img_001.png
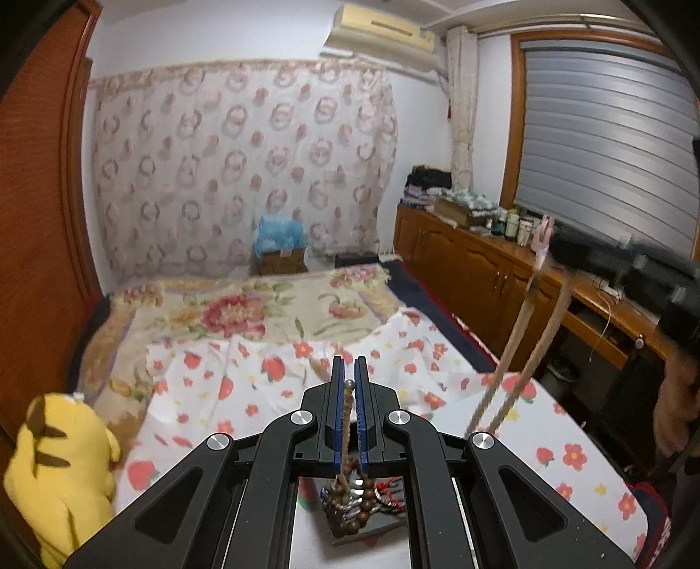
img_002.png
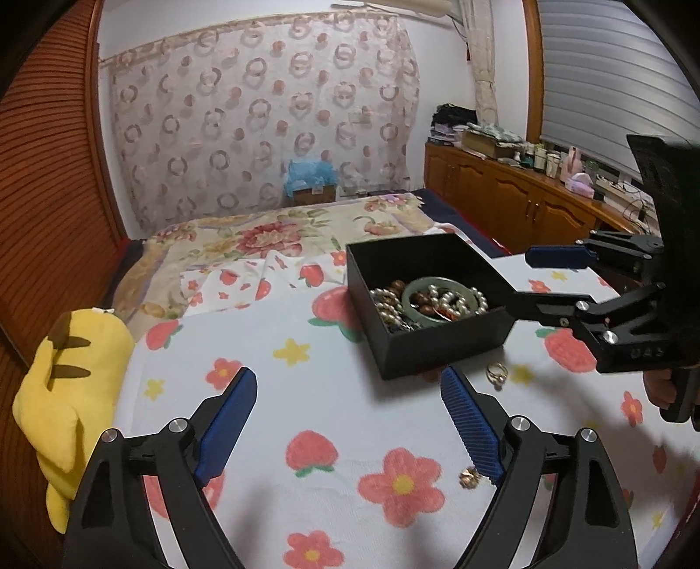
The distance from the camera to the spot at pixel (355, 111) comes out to 1.6m.
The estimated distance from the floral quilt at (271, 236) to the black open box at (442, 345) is 1.0m.
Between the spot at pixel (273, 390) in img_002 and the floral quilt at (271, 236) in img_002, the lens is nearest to the spot at pixel (273, 390) in img_002.
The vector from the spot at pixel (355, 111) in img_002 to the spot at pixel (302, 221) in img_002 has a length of 1.2m.
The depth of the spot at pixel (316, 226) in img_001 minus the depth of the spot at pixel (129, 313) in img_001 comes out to 1.2m.
